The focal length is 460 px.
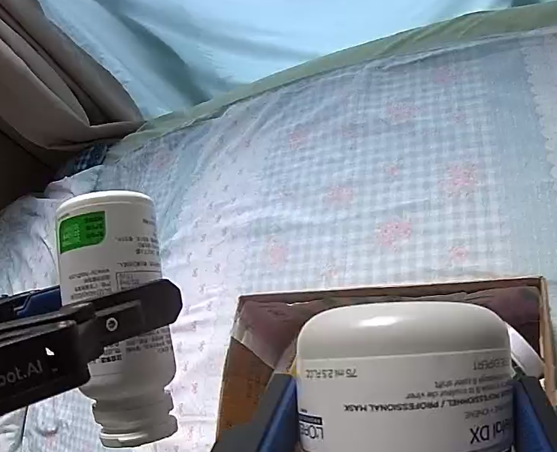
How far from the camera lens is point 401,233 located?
52.9cm

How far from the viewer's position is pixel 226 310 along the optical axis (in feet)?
2.066

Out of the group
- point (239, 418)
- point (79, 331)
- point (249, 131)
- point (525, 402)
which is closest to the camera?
point (525, 402)

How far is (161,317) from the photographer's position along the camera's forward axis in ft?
0.613

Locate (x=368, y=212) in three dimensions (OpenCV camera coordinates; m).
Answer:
(0.113, -0.018, 0.573)

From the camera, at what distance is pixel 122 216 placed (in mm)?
193

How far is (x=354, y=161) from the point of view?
2.076 ft

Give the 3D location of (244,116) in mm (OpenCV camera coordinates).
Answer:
(-69, -202, 846)

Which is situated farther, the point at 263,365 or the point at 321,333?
the point at 263,365

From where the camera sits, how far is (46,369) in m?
0.126

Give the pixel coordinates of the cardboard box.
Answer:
(541, 326)

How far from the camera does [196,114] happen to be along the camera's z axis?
0.962 m

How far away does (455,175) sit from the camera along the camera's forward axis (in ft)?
1.730

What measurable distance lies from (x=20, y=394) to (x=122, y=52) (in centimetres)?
126.8

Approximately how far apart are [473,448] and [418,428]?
0.045ft

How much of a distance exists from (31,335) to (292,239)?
1.668 ft

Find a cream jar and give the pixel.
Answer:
(405,406)

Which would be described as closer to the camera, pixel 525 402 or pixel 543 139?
pixel 525 402

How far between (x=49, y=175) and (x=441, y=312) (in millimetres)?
1412
